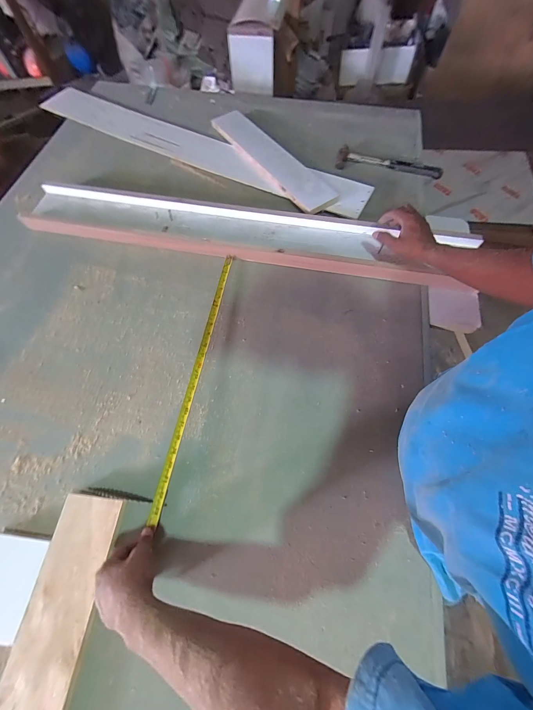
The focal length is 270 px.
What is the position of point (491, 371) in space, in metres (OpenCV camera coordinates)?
(0.234, 0.017, 0.279)

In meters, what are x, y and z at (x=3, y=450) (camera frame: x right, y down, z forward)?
(-0.527, 0.192, 0.536)

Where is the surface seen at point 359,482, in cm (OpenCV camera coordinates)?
(17.4, 23.8, 50.0)

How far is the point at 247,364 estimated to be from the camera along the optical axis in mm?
592

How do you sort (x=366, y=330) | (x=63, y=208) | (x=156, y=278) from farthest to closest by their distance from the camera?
(x=63, y=208)
(x=156, y=278)
(x=366, y=330)

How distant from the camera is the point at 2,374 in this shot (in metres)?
0.605

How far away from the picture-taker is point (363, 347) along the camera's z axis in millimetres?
612

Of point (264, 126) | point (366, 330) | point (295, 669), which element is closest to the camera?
point (295, 669)

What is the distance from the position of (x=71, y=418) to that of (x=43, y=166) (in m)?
0.856

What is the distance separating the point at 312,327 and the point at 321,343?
49mm

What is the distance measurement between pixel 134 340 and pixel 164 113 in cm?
92.0

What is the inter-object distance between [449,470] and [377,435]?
0.251 meters

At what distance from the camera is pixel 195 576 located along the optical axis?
0.448 m

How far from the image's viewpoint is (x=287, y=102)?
3.225ft

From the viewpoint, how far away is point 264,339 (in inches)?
24.45

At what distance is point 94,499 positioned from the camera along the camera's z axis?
47.8 centimetres

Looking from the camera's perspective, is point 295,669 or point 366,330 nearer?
point 295,669

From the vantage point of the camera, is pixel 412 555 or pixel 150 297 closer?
pixel 412 555

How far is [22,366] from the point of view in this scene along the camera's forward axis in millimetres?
610

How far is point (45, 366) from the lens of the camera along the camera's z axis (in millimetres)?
609

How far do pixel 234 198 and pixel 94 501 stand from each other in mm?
836

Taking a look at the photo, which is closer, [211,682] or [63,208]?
[211,682]

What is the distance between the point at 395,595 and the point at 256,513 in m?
0.257
